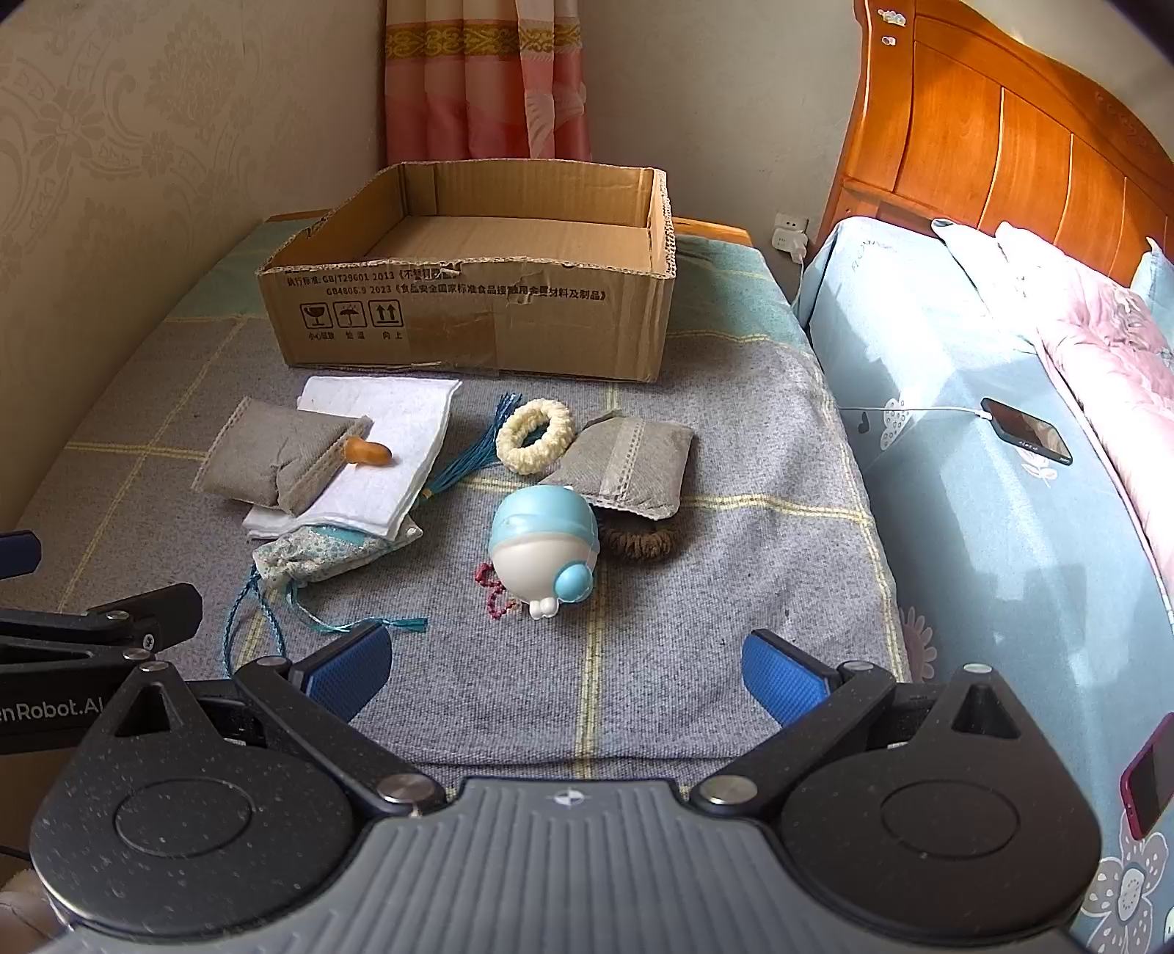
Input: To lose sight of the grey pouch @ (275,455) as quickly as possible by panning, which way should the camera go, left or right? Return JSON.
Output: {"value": "right"}
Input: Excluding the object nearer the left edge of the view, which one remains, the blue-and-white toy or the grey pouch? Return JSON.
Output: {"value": "the blue-and-white toy"}
